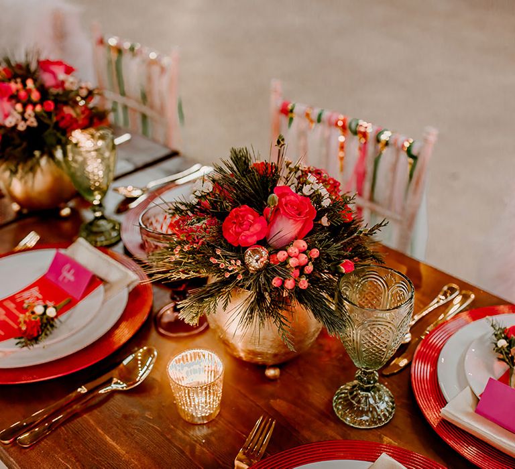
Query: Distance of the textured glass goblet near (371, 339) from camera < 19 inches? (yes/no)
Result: No
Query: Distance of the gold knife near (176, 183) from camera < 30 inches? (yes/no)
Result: No
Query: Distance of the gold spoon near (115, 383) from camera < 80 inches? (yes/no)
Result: Yes
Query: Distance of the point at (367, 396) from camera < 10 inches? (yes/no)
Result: No
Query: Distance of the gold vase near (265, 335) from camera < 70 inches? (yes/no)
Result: Yes
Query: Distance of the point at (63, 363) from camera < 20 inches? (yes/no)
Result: No
